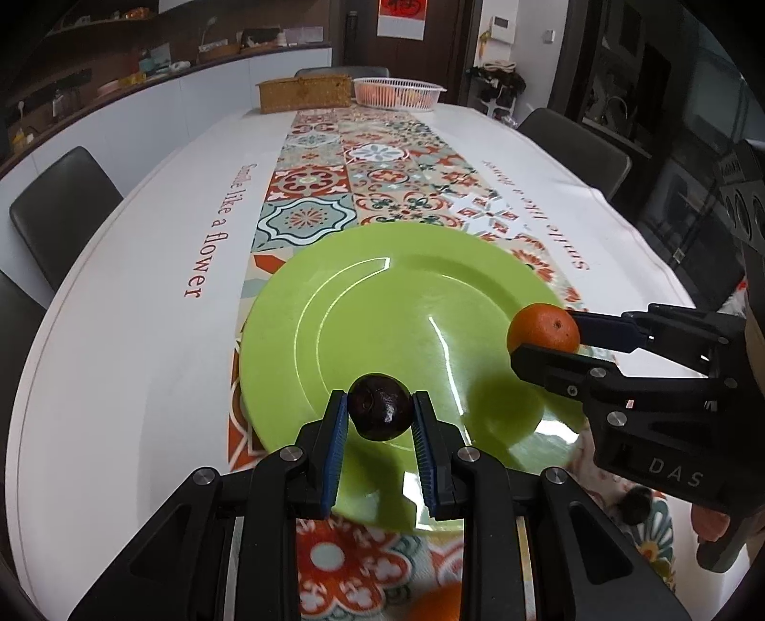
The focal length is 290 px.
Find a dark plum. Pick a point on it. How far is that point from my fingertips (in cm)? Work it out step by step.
Where the fingertips would meet: pixel (378, 401), depth ≈ 13.1 cm
Dark plum: pixel (381, 410), depth ≈ 10.8 cm
Ahead = object depth − fingertip depth = 10.8 − 13.1 = -2.3 cm
Right of the fingertips ≈ 0.1 cm
Down from the fingertips ≈ -0.2 cm
Straight-line distance = √(ahead² + right² + down²) = √((-2.3)² + 0.1² + (-0.2)²) = 2.3 cm
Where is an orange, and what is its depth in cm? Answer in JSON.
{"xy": [540, 324], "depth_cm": 13.2}
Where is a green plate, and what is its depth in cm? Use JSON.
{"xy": [415, 303], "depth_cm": 20.2}
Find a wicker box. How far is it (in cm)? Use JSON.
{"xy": [306, 91], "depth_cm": 58.5}
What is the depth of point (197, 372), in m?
0.164
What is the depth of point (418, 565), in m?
0.108
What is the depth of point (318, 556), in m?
0.108
